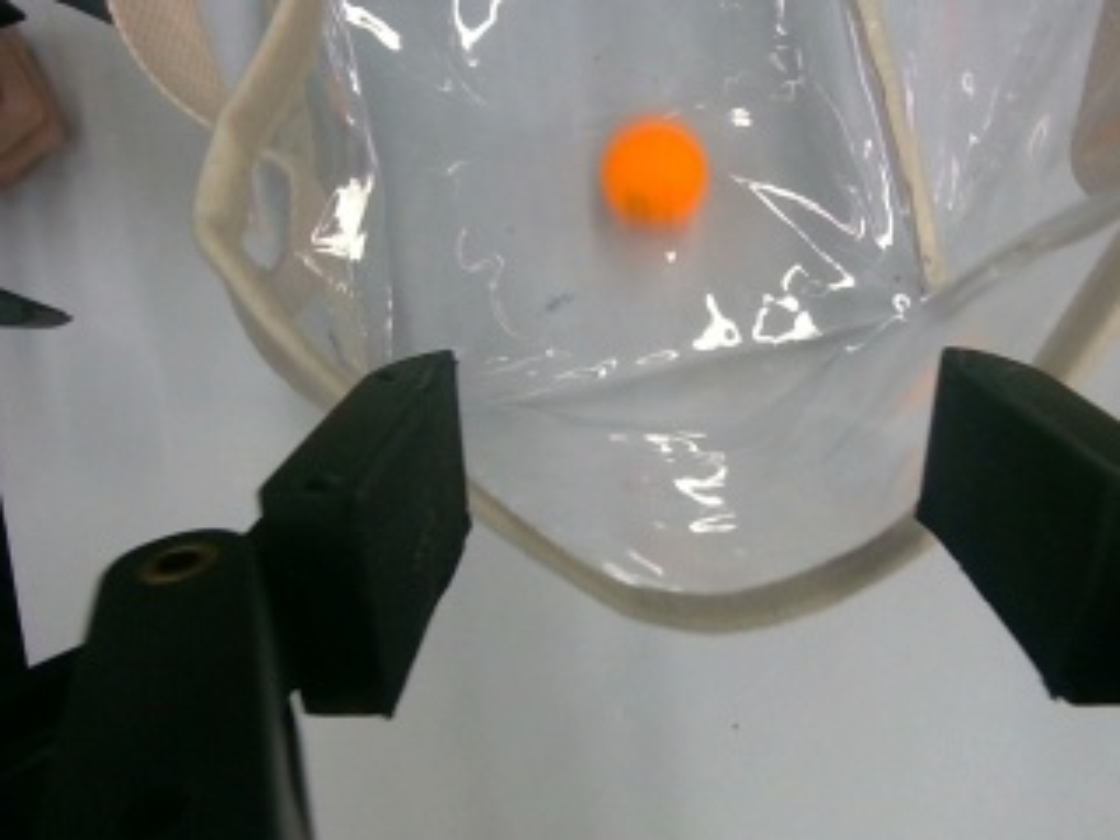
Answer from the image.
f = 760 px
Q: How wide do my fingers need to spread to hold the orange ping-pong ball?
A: Around 4.3 cm
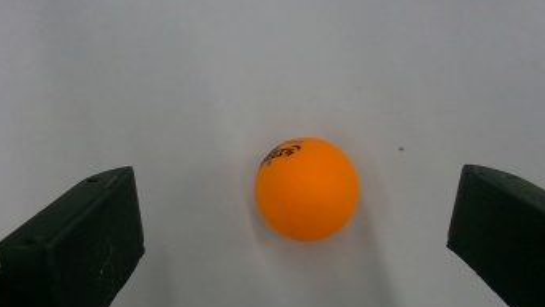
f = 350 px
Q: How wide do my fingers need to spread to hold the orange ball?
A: Around 3.7 cm
